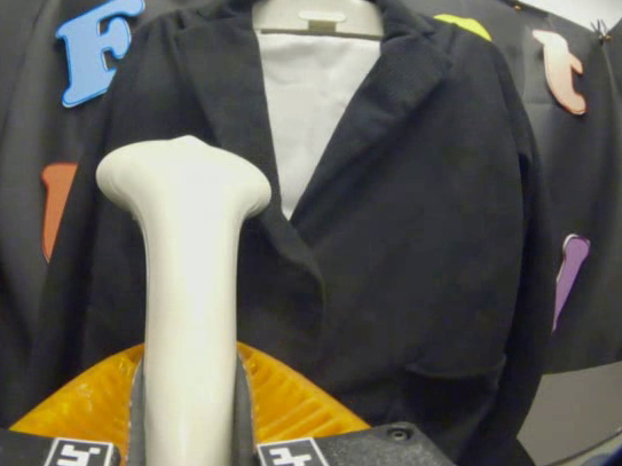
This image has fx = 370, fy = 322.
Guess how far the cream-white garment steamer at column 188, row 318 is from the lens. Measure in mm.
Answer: 115 millimeters
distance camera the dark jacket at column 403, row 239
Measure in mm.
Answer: 277 millimeters
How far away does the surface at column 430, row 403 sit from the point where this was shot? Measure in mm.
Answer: 248 millimeters
